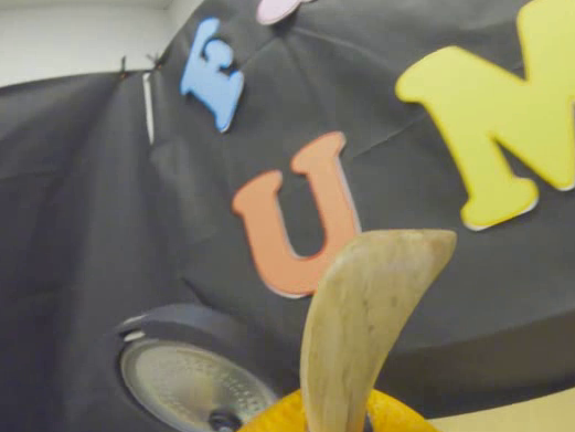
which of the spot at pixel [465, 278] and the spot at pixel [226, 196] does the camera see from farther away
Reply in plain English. The spot at pixel [226, 196] sits farther back.
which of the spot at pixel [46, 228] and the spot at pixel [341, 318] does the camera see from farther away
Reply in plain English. The spot at pixel [46, 228] sits farther back.
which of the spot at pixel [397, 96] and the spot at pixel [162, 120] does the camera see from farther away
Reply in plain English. The spot at pixel [162, 120] sits farther back.
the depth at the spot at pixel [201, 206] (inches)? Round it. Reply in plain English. Roughly 39 in.
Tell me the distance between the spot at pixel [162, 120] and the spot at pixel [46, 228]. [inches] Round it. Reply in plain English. I get 21 in.
